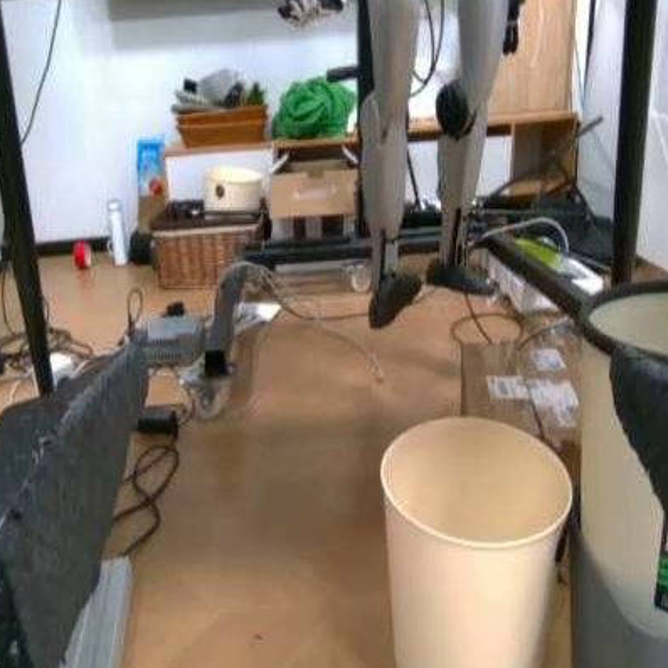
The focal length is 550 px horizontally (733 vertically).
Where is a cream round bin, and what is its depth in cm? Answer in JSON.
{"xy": [477, 559], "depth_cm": 56.8}
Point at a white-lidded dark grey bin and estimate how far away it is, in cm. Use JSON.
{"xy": [630, 500], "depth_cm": 49.4}
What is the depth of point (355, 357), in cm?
159.0
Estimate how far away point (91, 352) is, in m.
1.707
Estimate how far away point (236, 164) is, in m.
2.296
